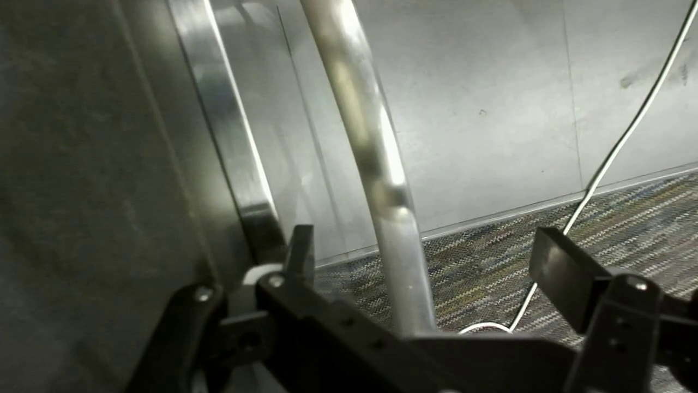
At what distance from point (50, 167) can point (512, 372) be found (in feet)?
0.407

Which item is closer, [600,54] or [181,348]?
[181,348]

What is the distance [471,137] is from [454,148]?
4.9cm

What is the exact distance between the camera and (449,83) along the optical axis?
3.132 ft

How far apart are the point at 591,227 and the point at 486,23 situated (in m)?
0.626

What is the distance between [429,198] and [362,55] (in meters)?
0.874

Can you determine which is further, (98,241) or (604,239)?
(604,239)

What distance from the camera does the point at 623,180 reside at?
1.074 meters

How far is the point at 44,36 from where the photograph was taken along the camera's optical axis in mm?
98

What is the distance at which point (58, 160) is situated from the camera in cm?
10.5

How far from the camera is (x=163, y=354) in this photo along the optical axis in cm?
8.9

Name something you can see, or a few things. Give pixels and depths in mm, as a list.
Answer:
- curved silver metal bar handle [372, 137]: 194 mm

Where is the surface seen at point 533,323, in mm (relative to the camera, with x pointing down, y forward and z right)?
(374, 1177, 540)

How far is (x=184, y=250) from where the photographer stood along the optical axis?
4.53 inches

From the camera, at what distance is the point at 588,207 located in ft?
3.569

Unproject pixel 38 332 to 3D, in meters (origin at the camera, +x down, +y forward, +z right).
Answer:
(0.040, 0.118, -0.091)

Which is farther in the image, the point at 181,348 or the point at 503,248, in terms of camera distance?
the point at 503,248

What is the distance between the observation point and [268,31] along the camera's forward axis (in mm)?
848
